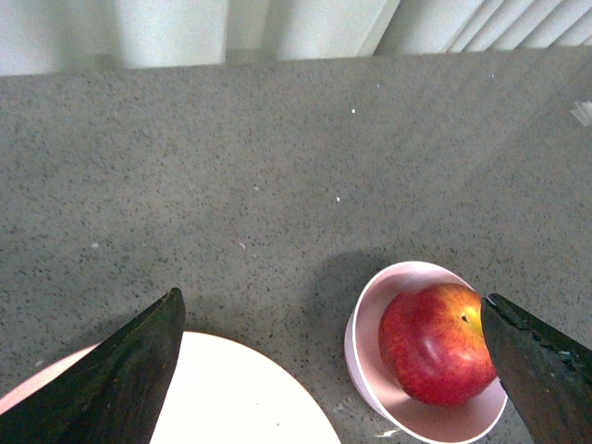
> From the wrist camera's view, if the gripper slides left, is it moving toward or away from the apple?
away from
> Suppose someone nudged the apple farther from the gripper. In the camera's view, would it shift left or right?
right
